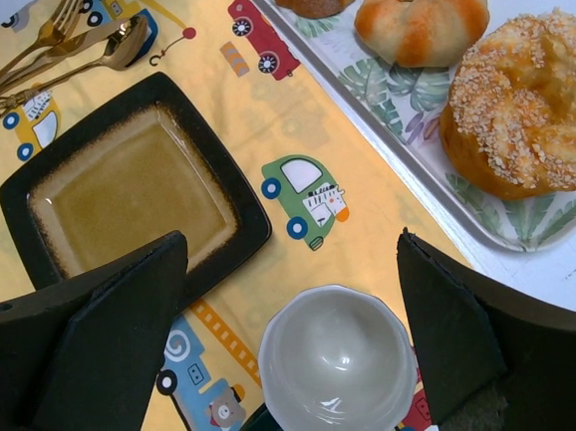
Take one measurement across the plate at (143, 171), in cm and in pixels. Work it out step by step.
Actual size: about 19.9 cm
Opposite edges: (35, 286), (224, 147)
Size in the image = sqrt((224 - 35)^2 + (286 - 147)^2) = 235 px
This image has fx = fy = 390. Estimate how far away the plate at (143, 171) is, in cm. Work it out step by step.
Depth = focal length * actual size / size in the image = 390 * 19.9 / 235 = 33.0 cm
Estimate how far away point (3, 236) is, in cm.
36.8
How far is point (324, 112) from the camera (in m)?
0.355
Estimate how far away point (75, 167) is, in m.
0.360
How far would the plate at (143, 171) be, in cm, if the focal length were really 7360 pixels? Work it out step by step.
Depth = focal length * actual size / size in the image = 7360 * 19.9 / 235 = 623.3 cm
